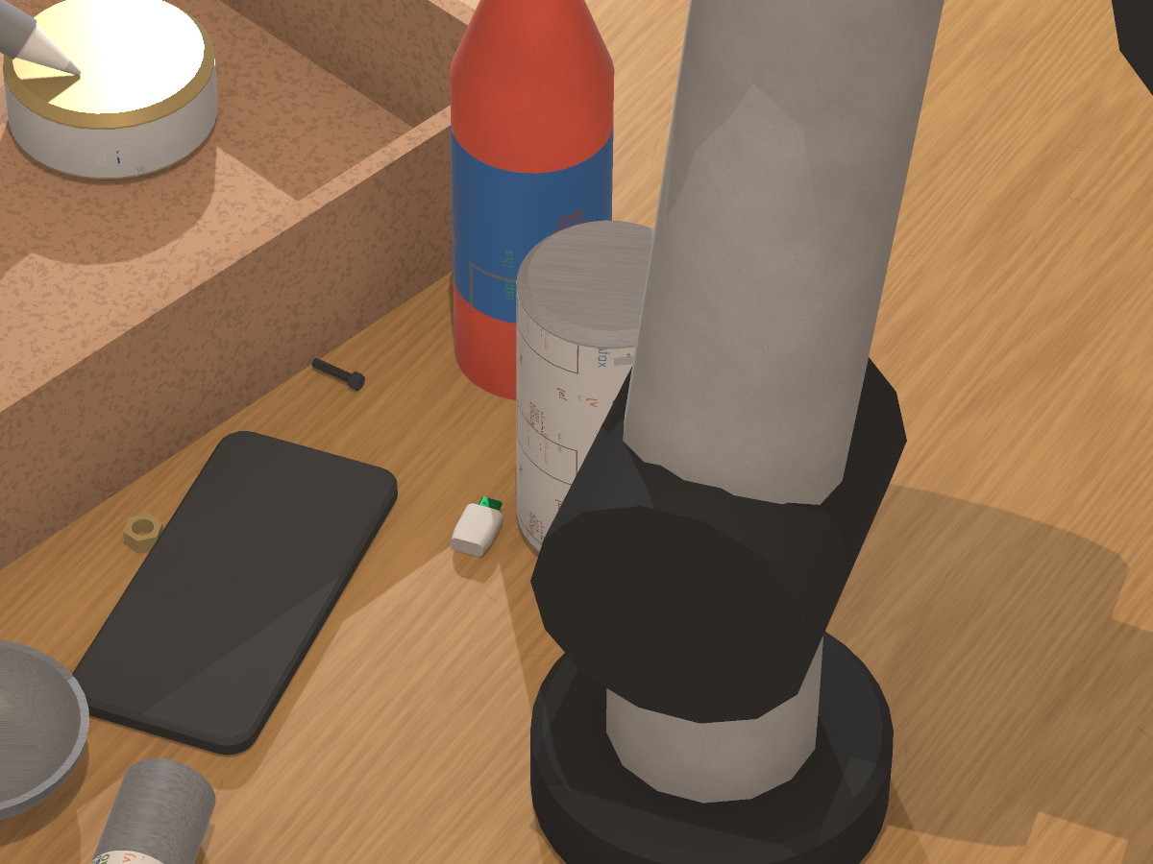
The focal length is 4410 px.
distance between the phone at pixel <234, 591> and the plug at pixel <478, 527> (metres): 0.09
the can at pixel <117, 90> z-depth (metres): 1.76
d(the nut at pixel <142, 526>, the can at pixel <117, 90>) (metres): 0.21
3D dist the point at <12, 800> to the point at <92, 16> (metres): 0.41
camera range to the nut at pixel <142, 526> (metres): 1.63
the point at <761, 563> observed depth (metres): 1.38
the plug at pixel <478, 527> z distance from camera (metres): 1.62
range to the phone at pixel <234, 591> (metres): 1.60
